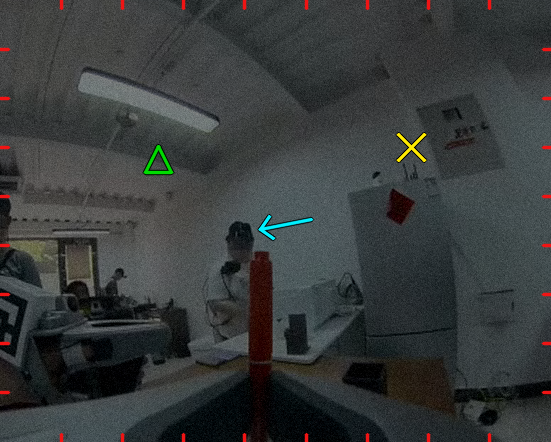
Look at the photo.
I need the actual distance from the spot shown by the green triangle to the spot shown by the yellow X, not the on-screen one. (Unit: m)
2.70

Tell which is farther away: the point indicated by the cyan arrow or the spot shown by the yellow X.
point indicated by the cyan arrow

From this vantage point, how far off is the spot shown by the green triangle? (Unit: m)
2.49

